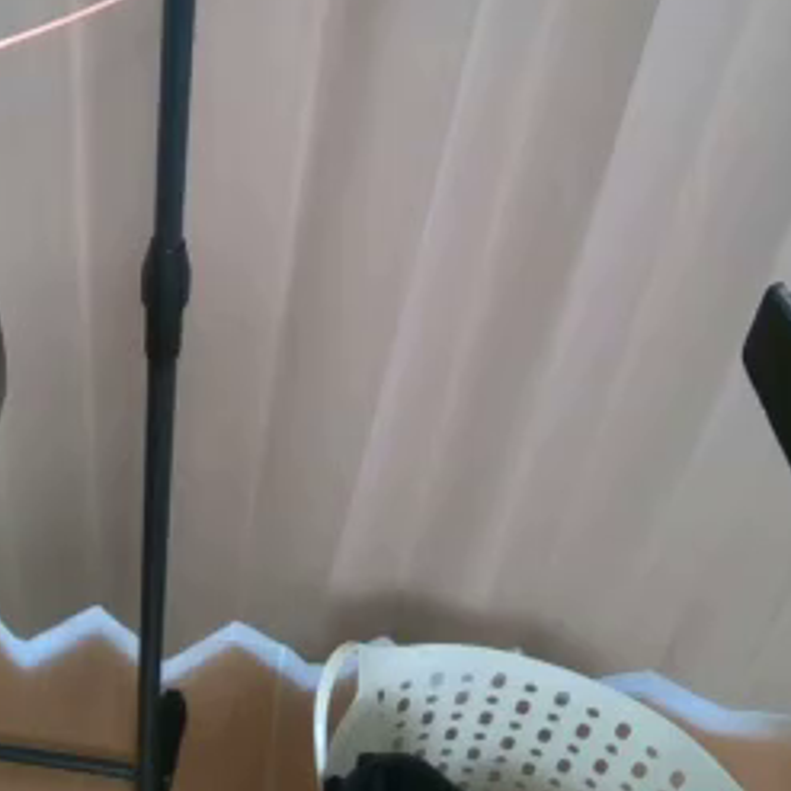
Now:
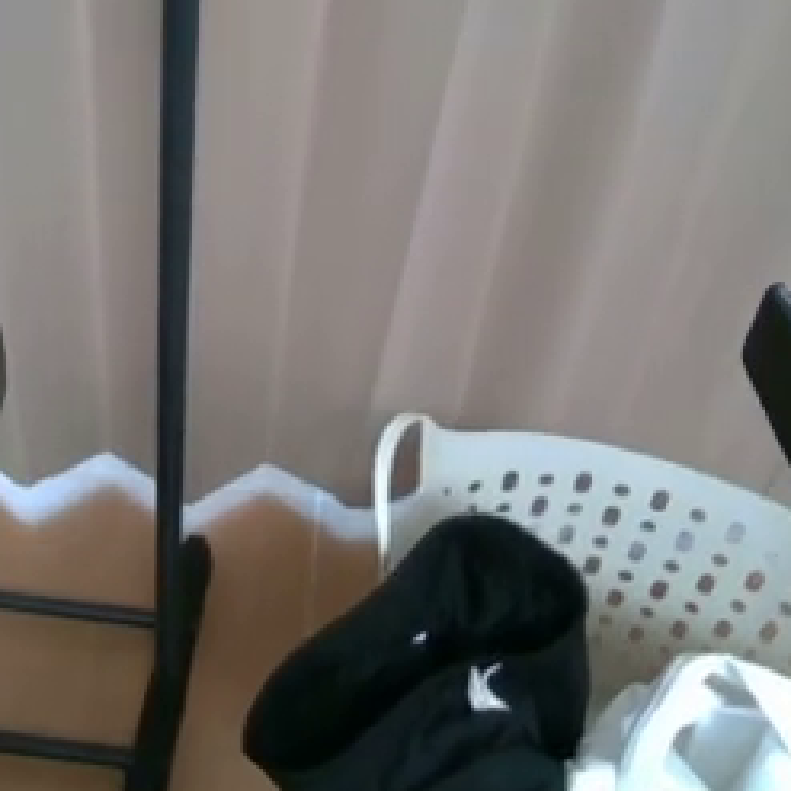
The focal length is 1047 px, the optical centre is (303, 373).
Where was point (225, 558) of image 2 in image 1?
[198, 712]
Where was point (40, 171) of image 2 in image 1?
[43, 400]
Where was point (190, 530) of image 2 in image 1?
[168, 681]
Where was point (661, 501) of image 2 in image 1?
[563, 699]
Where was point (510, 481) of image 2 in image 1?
[437, 680]
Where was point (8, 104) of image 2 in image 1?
[17, 354]
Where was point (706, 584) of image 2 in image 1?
[600, 766]
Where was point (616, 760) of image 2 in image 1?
out of view
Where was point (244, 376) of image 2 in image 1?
[217, 554]
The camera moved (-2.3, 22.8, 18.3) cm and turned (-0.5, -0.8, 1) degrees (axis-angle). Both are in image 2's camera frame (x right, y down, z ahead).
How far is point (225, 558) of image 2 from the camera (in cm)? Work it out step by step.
Same point in image 1: (198, 712)
Lens distortion: small
Without the rotation = (198, 712) rotated by (0.5, 0.8, -1) degrees = (219, 703)
Parallax in y = 703 − 558 = 145 px
Pixels from centre = 703 − 373 = 330 px
Depth = (focal length × move down − pixels from centre × move ahead) ÷ parallax = (1047 × 22.8 − 330 × 18.3) ÷ 145 = (23871.6 − 6039) ÷ 145 = 17832.6 ÷ 145 = 123.0 cm
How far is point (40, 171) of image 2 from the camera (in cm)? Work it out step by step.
Same point in image 1: (43, 400)
Lens distortion: small
Without the rotation = (43, 400) rotated by (0.5, 0.8, -1) degrees = (59, 395)
Parallax in y = 395 − 171 = 224 px
Pixels from centre = 395 − 373 = 22 px
Depth = (focal length × move down − pixels from centre × move ahead) ÷ parallax = (1047 × 22.8 − 22 × 18.3) ÷ 224 = (23871.6 − 402.6) ÷ 224 = 23469 ÷ 224 = 104.8 cm
